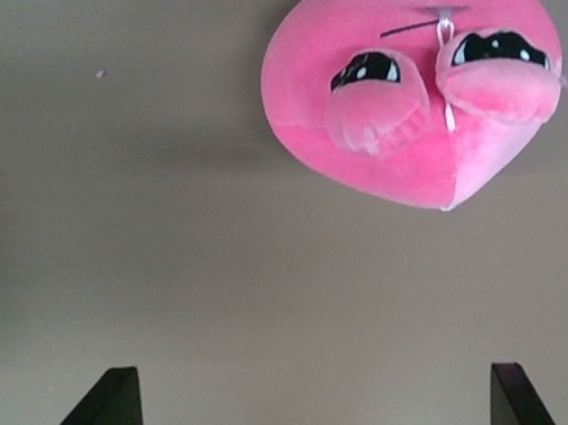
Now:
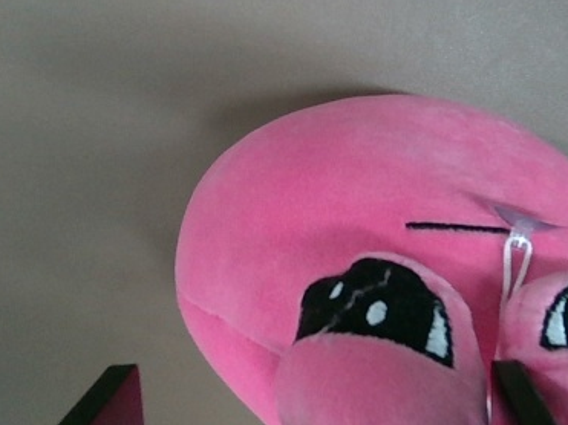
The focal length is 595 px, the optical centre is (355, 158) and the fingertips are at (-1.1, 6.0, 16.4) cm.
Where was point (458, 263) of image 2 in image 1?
[412, 46]
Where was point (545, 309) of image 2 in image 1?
[454, 50]
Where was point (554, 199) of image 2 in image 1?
out of view
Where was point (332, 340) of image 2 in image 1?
[342, 89]
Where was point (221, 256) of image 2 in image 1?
[286, 90]
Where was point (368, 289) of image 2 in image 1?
[357, 65]
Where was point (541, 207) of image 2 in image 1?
[462, 2]
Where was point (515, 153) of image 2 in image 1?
out of view
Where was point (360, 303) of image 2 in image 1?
[353, 72]
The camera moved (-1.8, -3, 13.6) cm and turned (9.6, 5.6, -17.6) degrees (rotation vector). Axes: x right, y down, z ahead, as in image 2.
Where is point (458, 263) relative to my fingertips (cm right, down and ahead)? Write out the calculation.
Match in image 1: (412, 46)
Lens distortion: small
Corrected for the turn = (412, 46) rotated by (-9.6, -5.6, 17.6) degrees = (369, 159)
Parallax in y = 159 - 263 = -104 px
Pixels from centre = 159 - 158 = 1 px
Depth = (focal length * move down - pixels from centre * move ahead) / parallax = (595 * (-3) - 1 * 13.6) / (-104) = (-1785 - 13.6) / (-104) = -1798.6 / (-104) = 17.3 cm
Right of the camera = (x - centre x) * depth / focal length = (458 - 355) * 17.3 / 595 = 3.0 cm
Down from the camera = (y - centre y) * depth / focal length = (263 - 158) * 17.3 / 595 = 3.1 cm
Offset = (right, down, depth) - fingertips = (3.0, 3.1, 17.3) - (-1.1, 6.0, 16.4) = (4.1, -2.9, 0.9) cm
If I closed now, would that point be between the fingertips? no
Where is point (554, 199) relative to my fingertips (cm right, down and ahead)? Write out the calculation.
Match in image 1: out of view, so can't triangulate
Estimated depth ≈ 19.6 cm
Right of the camera = (x - centre x) * depth / focal length = (554 - 355) * 19.6 / 595 = 6.6 cm
Down from the camera = (y - centre y) * depth / focal length = (199 - 158) * 19.6 / 595 = 1.4 cm
Offset = (right, down, depth) - fingertips = (6.6, 1.4, 19.6) - (-1.1, 6.0, 16.4) = (7.7, -4.6, 3.2) cm
If I closed now, would that point be between the fingertips? no
